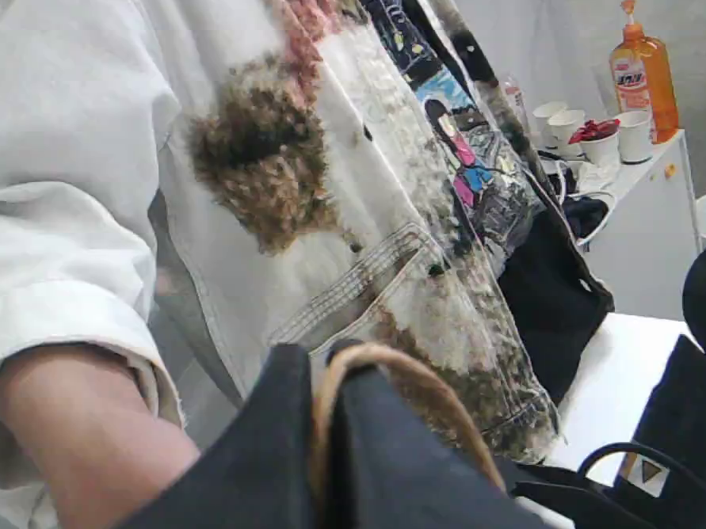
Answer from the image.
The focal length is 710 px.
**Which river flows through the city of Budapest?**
The Danube

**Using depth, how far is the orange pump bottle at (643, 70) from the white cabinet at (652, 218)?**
0.286 metres.

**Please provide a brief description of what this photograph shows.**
A person wearing a white jacket with brown, furry-looking patches and colourful artwork stands close to the camera, with a looped tan cord in the foreground and paper cups and a bottle on a white surface behind.

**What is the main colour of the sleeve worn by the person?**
The sleeve is white.

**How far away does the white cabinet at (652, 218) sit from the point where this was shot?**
1.439 metres.

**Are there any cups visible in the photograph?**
Yes, there are several cups in the background.

